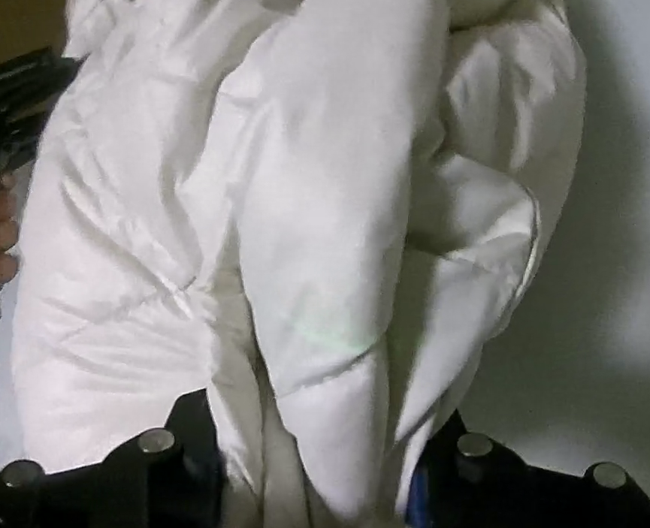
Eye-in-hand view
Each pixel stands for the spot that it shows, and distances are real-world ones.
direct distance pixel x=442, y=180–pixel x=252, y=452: 7 cm
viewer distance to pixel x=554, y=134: 10 cm
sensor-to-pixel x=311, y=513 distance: 9 cm
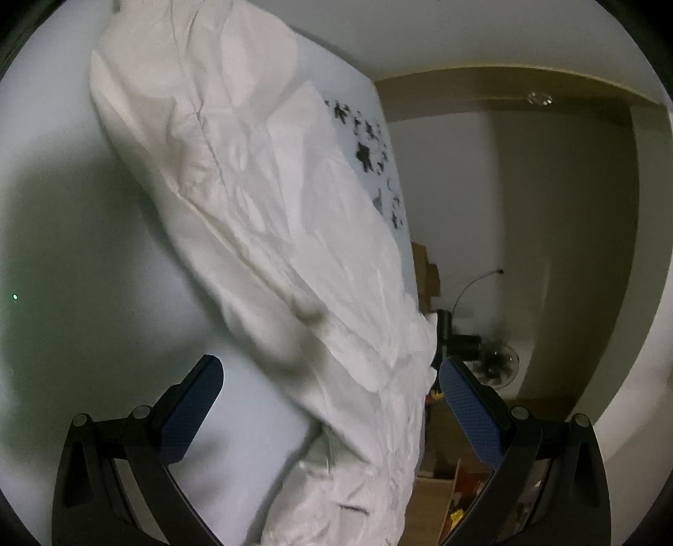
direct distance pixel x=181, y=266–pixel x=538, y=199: 208 cm
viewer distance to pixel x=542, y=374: 183 cm
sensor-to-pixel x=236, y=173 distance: 14 cm
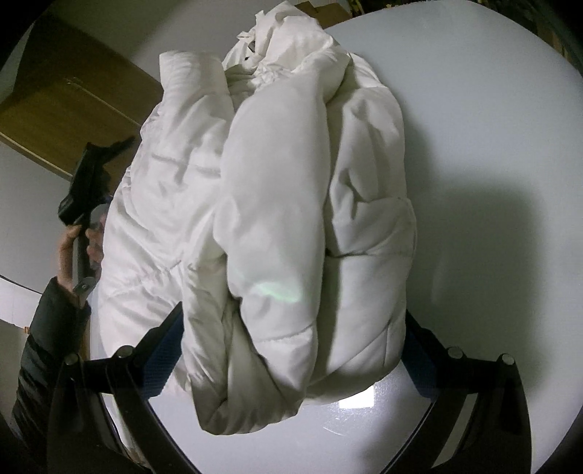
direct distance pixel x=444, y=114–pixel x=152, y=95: 187 cm
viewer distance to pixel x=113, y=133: 85 cm
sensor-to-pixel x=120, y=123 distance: 90 cm
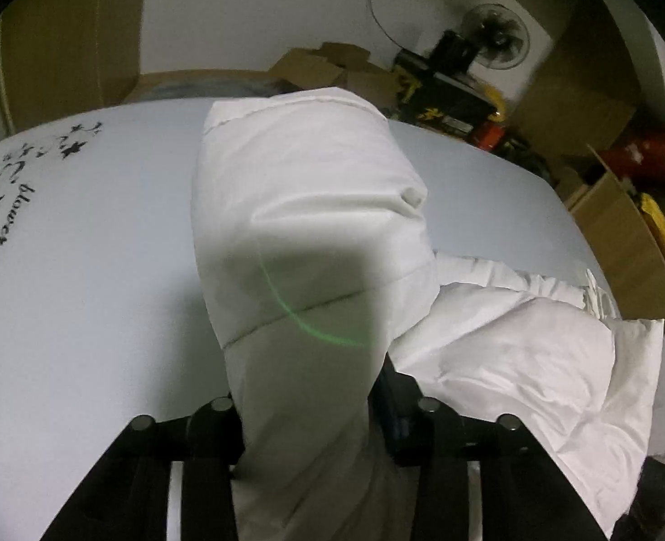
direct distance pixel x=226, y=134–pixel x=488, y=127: 192 cm
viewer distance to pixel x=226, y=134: 10 cm
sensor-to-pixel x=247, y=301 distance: 9 cm
